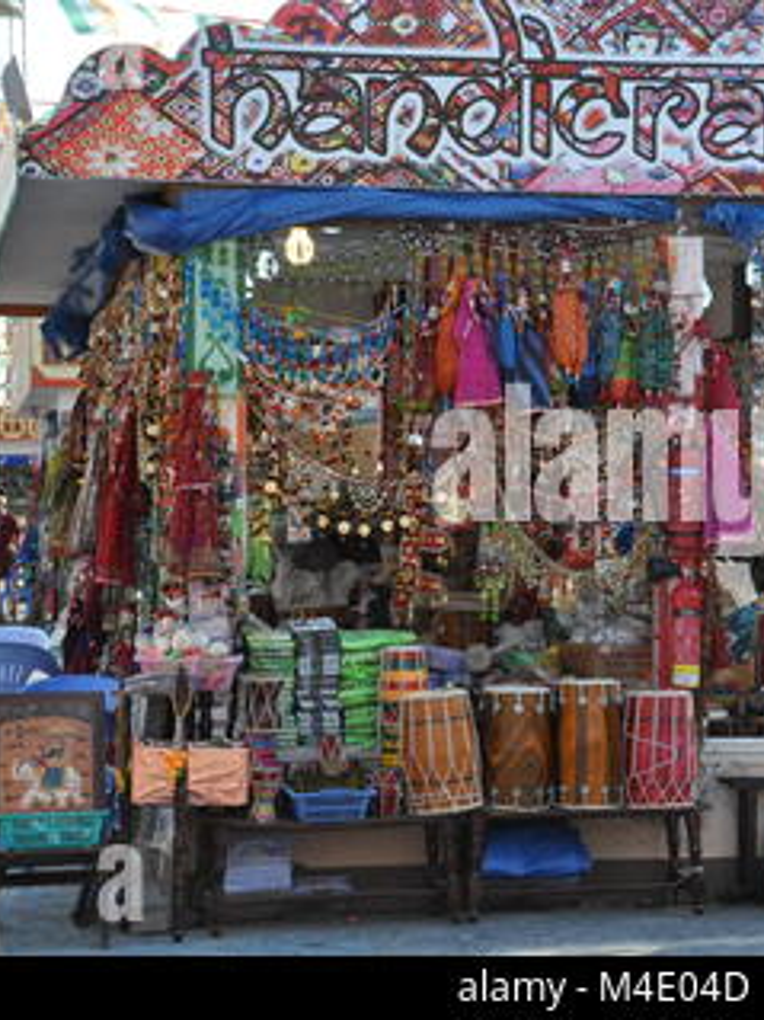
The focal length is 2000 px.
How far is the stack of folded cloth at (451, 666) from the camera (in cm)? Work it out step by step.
Endpoints: (427, 666), (469, 666)
Real size ≈ 20.1 cm
Size in the image = 469 − 427 = 42 px
Distance from the camera = focal length × real size / size in the image = 2000 × 20.1 / 42 = 957.1 cm
